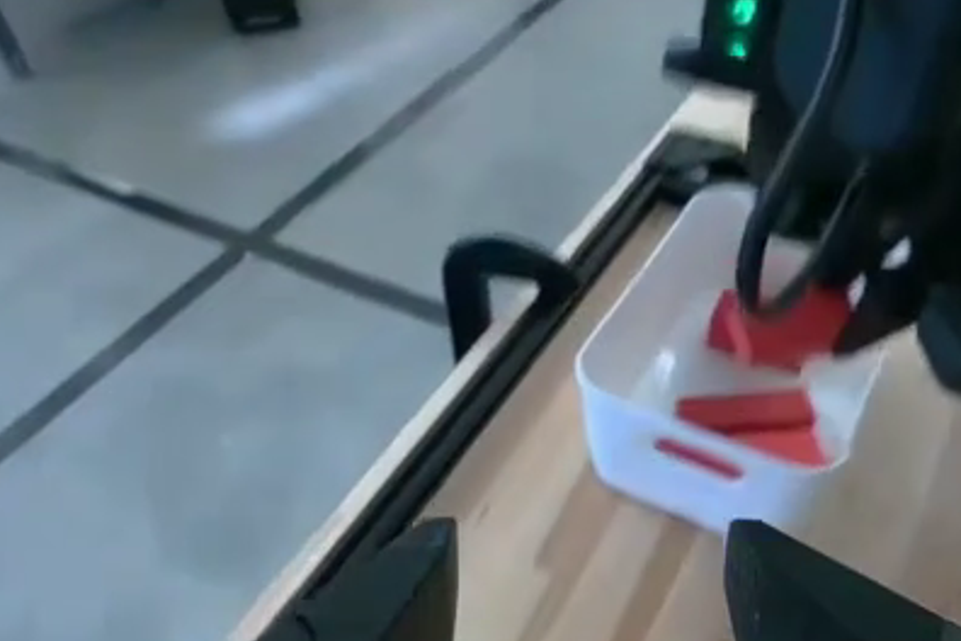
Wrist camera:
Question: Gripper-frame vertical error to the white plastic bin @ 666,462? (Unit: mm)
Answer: 101 mm down

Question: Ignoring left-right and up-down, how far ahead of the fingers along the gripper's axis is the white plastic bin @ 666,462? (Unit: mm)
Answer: approx. 274 mm

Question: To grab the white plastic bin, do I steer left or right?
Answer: right

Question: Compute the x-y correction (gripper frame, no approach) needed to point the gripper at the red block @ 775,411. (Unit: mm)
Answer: 127 mm right; 93 mm down

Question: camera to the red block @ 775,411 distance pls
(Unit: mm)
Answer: approx. 453 mm

